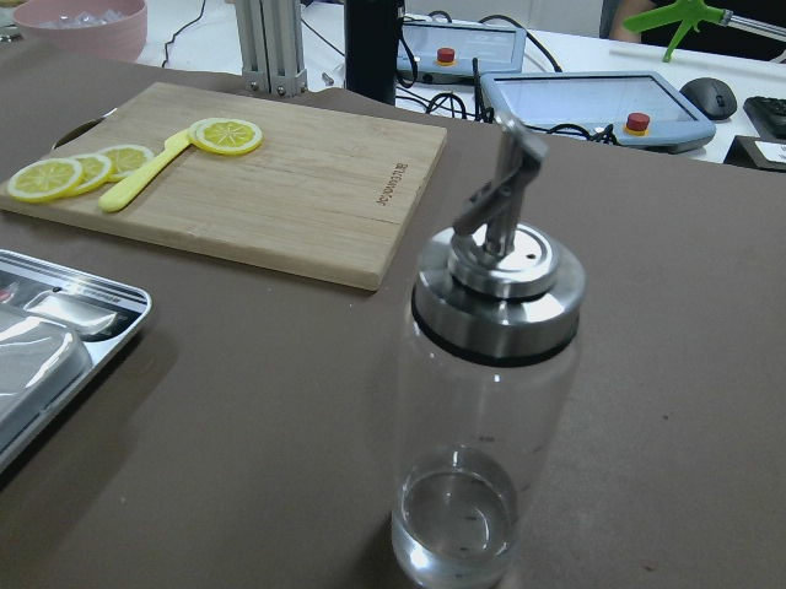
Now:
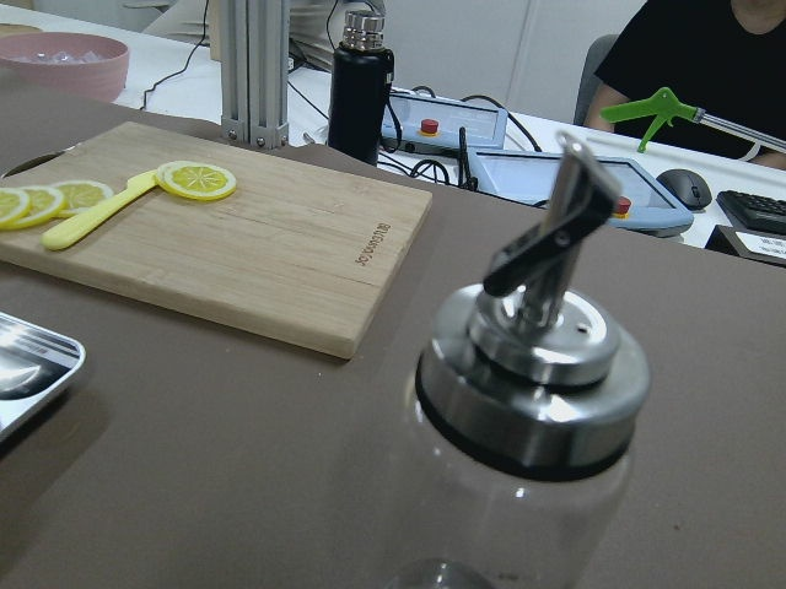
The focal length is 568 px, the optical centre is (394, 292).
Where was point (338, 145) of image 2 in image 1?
[355, 87]
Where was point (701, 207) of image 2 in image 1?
[726, 117]
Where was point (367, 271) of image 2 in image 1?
[388, 210]
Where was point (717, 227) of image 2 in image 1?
[736, 138]
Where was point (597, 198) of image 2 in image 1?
[527, 162]
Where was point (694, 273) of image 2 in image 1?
[704, 187]
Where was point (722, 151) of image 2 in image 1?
[753, 53]
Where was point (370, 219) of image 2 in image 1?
[388, 159]
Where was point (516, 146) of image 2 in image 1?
[536, 67]
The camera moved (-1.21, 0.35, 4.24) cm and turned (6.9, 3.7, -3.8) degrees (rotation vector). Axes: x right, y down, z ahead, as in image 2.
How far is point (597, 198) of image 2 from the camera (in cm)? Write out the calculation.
Same point in image 1: (527, 162)
Lens distortion: small
Without the rotation = (527, 162) rotated by (-6.9, -3.7, 3.8) degrees = (492, 241)
Disparity in x = 492 − 597 = -105 px
Pixels from centre = 492 − 394 = 98 px
Depth = (focal length × move right − pixels from centre × move ahead) ÷ disparity = (568 × (-1.21) − 98 × 4.24) ÷ (-105) = (-687.28 − 415.52) ÷ (-105) = -1102.8 ÷ (-105) = 10.5 cm
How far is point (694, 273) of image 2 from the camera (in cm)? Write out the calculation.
Same point in image 1: (704, 187)
Lens distortion: small
Without the rotation = (704, 187) rotated by (-6.9, -3.7, 3.8) degrees = (658, 277)
Disparity in x = 658 − 694 = -36 px
Pixels from centre = 658 − 394 = 264 px
Depth = (focal length × move right − pixels from centre × move ahead) ÷ disparity = (568 × (-1.21) − 264 × 4.24) ÷ (-36) = (-687.28 − 1119.36) ÷ (-36) = -1806.64 ÷ (-36) = 50.2 cm
